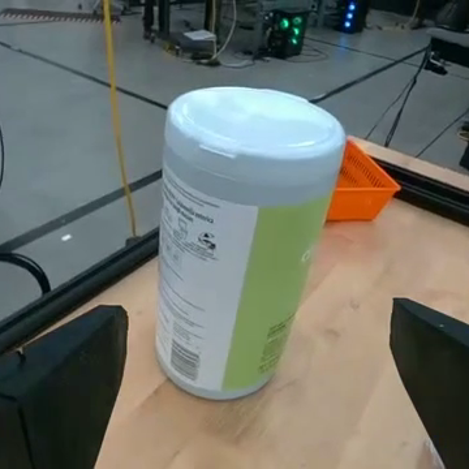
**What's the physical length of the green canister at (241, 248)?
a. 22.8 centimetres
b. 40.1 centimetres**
a. 22.8 centimetres

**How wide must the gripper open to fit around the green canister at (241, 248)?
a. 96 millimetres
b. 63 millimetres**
a. 96 millimetres

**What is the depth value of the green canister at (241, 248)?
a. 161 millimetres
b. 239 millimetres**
b. 239 millimetres

